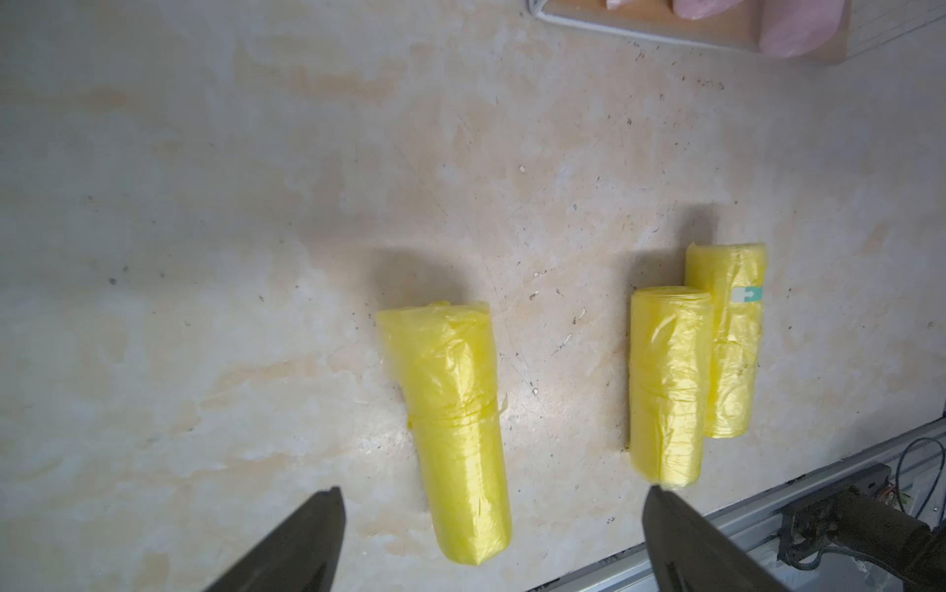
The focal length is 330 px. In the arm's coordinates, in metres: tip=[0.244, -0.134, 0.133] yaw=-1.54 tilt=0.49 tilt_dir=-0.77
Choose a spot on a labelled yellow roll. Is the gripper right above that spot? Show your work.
Labelled yellow roll: at (671, 313)
Spot straight below the gripper: (430, 399)
Error right in the picture ≈ 0.162 m
Error up in the picture ≈ 0.033 m
Picture right, in the arm's axes = (cos(yaw), sin(yaw)) = (cos(-1.54), sin(-1.54)) = (0.031, -1.000)
Picture up, in the arm's axes = (-sin(yaw), cos(yaw)) = (1.000, 0.031)
Move = error right · picture right + error up · picture up = 0.162 · (0.031, -1.000) + 0.033 · (1.000, 0.031) = (0.038, -0.161) m
New position = tip + move = (0.244, -0.134) + (0.038, -0.161) = (0.282, -0.295) m
Distance to move = √(0.038² + (-0.161)²) = 0.165 m
Lined up (within 0.02 m)? 0.165 ≥ 0.02, so no
